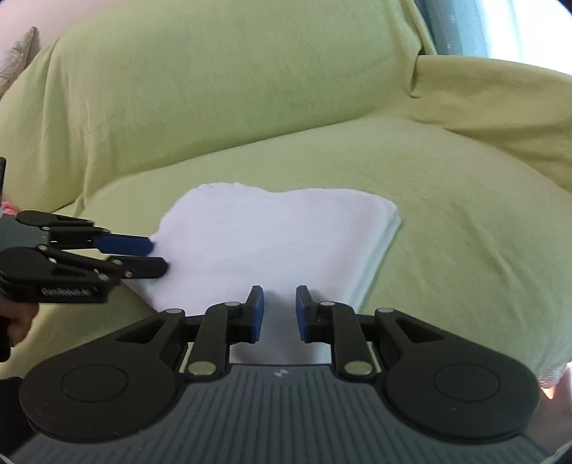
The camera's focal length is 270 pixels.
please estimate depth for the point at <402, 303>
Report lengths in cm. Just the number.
18.7
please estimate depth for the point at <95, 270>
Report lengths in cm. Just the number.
18.0
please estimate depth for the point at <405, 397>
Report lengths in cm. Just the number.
4.8
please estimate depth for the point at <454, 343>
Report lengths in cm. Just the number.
6.3
